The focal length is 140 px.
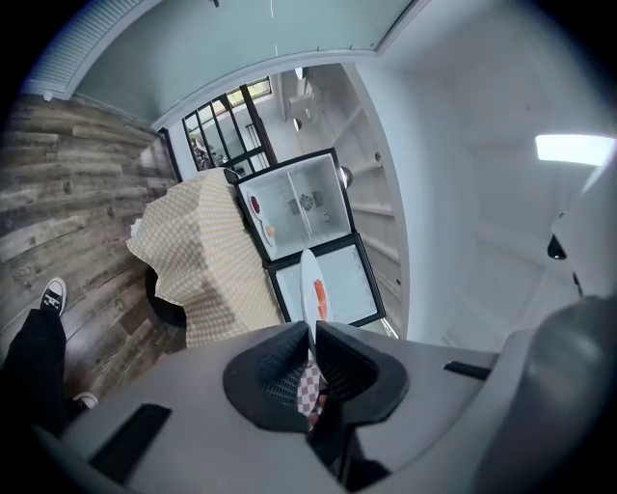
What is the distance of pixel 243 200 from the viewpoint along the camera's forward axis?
1.924 feet

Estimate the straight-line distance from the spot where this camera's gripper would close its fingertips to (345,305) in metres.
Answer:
0.578

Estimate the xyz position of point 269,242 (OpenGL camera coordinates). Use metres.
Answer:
(-0.198, 0.025, -0.696)

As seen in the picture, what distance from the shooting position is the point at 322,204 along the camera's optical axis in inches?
32.97

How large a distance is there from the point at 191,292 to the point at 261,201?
59.9 cm

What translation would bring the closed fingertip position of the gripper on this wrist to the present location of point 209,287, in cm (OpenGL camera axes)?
(-26.6, -4.8, -21.6)

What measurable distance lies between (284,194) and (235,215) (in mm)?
322

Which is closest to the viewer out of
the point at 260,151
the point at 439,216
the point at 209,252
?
the point at 209,252

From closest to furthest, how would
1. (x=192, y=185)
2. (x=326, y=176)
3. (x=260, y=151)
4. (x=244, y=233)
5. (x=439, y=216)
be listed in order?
(x=192, y=185) → (x=244, y=233) → (x=326, y=176) → (x=260, y=151) → (x=439, y=216)

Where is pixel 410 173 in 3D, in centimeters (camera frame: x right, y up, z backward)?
(115.6, 86.2, -137.6)

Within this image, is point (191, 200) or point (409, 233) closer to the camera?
point (191, 200)

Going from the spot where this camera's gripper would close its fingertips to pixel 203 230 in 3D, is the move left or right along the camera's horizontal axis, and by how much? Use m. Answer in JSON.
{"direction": "left", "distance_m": 0.296}

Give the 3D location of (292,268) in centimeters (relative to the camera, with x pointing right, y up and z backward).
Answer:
(-7.4, -9.0, -61.8)

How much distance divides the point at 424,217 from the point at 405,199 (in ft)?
1.359

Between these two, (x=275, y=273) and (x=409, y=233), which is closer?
(x=275, y=273)

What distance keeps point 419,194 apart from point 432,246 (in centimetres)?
78.7

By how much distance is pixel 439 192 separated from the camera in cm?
147.5

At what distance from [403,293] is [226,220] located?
103.57 inches

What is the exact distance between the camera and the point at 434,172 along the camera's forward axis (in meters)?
1.391

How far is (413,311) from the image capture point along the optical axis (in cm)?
208.2

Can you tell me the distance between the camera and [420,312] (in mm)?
2118

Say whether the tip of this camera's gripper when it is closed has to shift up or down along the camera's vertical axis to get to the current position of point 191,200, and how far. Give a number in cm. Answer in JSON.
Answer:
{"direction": "up", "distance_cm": 20.0}

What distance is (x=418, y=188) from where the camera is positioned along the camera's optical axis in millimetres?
1442

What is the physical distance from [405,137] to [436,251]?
1.597 m

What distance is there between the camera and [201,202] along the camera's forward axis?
1.209 ft

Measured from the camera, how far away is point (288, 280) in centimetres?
61.6

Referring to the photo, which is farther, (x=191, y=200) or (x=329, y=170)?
(x=329, y=170)
